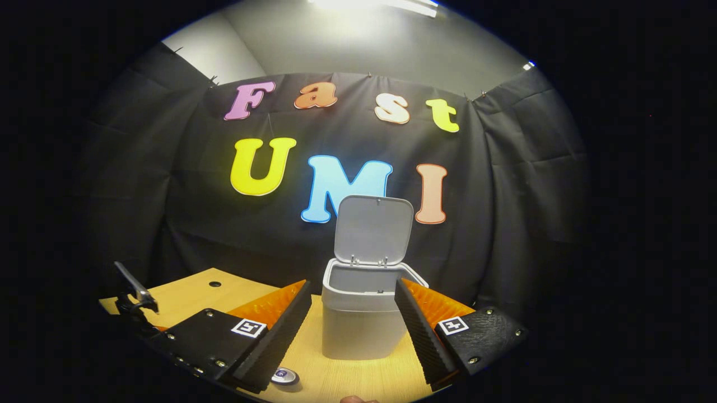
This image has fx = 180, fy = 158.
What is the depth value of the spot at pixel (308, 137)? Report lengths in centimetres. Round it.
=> 71 centimetres
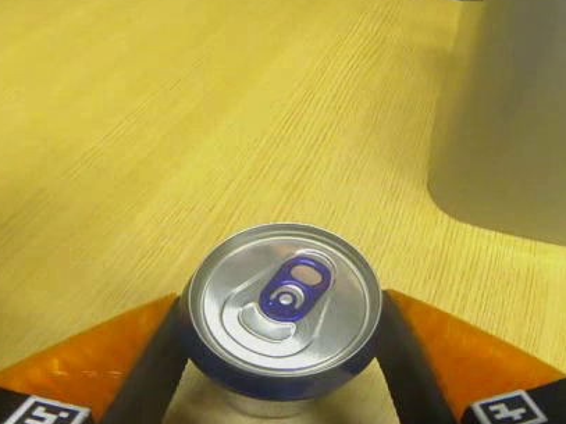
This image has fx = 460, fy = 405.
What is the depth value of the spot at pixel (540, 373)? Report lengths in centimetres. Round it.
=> 9 centimetres
